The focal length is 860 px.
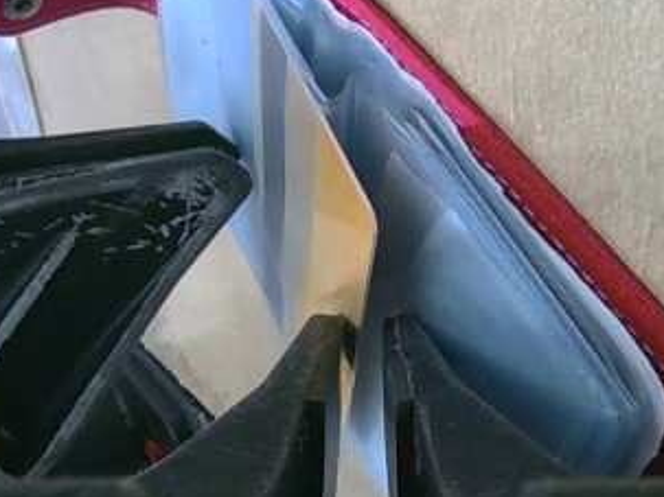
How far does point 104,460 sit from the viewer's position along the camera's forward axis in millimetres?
466

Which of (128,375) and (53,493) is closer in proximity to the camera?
(53,493)

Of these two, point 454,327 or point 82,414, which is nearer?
point 454,327

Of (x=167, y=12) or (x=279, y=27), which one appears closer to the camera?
(x=279, y=27)

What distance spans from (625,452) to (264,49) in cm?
8.8

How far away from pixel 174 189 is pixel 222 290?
10.9 centimetres

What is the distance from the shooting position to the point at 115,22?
0.278 m

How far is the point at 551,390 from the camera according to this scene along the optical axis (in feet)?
0.361

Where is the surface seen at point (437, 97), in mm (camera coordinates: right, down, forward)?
(15, -21, 121)

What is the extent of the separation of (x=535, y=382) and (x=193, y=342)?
261 millimetres

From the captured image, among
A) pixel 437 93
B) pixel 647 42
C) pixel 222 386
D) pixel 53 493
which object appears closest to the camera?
pixel 53 493

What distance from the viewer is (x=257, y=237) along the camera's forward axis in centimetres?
19.2

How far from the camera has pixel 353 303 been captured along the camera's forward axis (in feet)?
0.478

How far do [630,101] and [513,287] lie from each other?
29mm

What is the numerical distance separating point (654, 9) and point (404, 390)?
5.5cm

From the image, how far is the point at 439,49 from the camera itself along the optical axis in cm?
12.3

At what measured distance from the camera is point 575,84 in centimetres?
10.1

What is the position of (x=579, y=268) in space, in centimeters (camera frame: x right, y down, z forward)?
(3.1, 0.2, 10.7)

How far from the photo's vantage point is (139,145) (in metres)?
0.188

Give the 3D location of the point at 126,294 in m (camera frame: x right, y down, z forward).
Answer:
(-0.043, 0.010, 0.181)

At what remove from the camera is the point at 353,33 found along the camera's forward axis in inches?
5.15

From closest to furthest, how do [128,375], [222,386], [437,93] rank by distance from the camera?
[437,93]
[222,386]
[128,375]

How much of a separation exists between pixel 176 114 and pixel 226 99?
0.036 m
